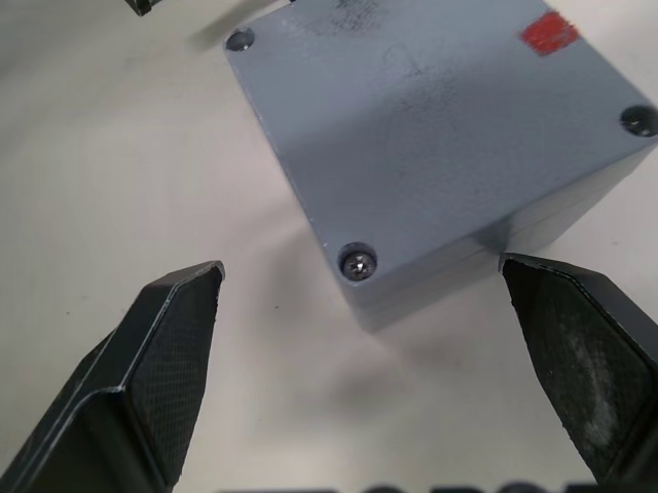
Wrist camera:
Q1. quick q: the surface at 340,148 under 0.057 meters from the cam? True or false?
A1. False.

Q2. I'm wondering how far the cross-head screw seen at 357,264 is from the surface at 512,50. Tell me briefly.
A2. ~0.060 meters

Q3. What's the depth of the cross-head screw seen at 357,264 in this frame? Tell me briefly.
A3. I'd estimate 0.078 meters.

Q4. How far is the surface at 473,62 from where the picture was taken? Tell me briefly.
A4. It's roughly 0.090 meters from the lens.

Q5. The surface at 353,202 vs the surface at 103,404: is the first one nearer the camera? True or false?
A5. False.

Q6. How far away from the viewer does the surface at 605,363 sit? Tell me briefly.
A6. Somewhere near 0.064 meters.

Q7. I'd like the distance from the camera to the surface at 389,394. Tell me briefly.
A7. Around 0.119 meters.

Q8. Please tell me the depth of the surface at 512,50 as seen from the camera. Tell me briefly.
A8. Looks like 0.089 meters.

